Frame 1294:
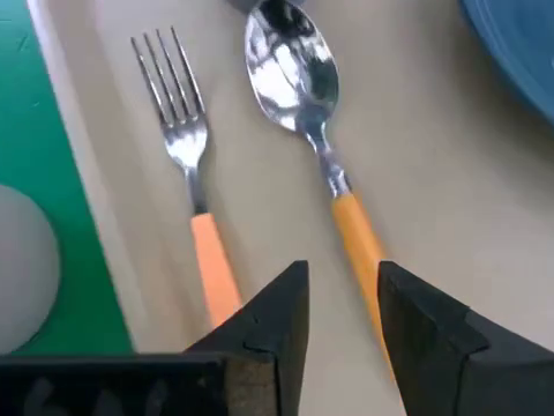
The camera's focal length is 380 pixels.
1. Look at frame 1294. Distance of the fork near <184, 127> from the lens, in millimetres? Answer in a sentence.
As far as I can tell, the fork near <184, 127> is 199 mm from the camera.
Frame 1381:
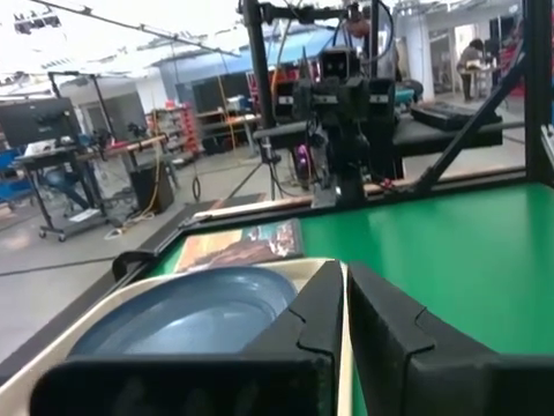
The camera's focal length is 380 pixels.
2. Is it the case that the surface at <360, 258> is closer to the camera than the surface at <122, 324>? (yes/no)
no
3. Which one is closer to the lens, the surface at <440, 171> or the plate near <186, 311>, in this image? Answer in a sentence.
Out of the surface at <440, 171> and the plate near <186, 311>, closest to the camera is the plate near <186, 311>.
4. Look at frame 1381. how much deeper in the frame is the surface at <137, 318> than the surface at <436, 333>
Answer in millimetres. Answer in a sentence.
The difference in camera distance, the surface at <137, 318> minus the surface at <436, 333>, is 507 mm.
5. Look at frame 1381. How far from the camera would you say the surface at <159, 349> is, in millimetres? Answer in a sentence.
From where the picture was taken, the surface at <159, 349> is about 516 mm away.
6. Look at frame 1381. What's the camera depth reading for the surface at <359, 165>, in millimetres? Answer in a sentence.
The camera's distance to the surface at <359, 165> comes out to 743 mm.
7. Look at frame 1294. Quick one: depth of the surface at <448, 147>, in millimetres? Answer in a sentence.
The camera is separated from the surface at <448, 147> by 193 mm.
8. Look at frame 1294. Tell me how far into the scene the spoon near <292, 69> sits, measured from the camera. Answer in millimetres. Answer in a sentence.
The spoon near <292, 69> lies at roughly 197 mm from the camera.
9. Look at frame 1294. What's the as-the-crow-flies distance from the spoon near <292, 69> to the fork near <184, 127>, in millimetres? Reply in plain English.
Straight-line distance, the spoon near <292, 69> to the fork near <184, 127>: 64 mm.
